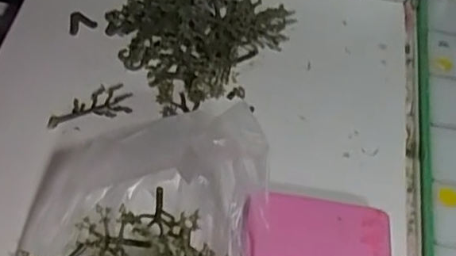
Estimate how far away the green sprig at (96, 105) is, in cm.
36.3
